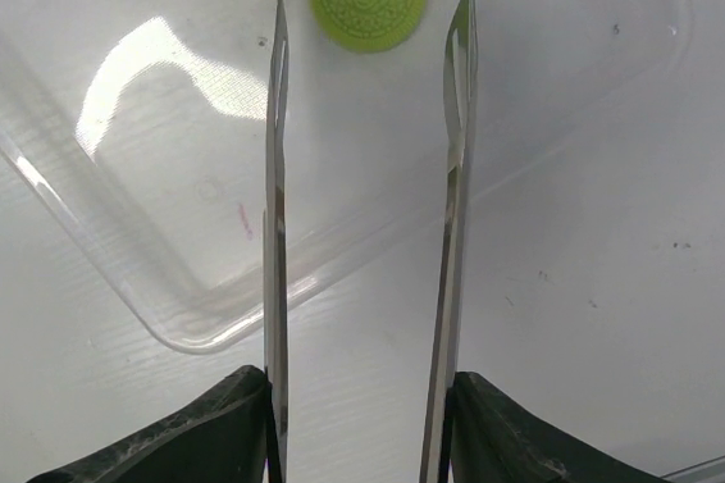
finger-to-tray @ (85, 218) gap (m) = 0.155
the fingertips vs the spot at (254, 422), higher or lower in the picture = higher
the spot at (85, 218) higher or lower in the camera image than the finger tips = higher
